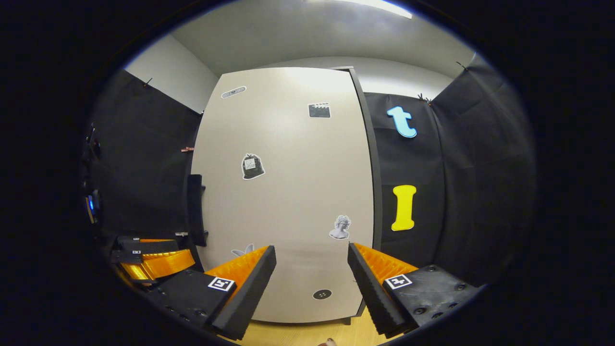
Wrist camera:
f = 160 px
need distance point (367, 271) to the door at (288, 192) about 23.0 cm
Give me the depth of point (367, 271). about 8.8 cm
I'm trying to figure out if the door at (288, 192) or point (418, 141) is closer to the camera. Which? the door at (288, 192)
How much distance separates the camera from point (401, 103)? about 87.1 cm
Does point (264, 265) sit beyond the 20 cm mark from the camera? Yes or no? no
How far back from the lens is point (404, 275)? about 6.4 cm
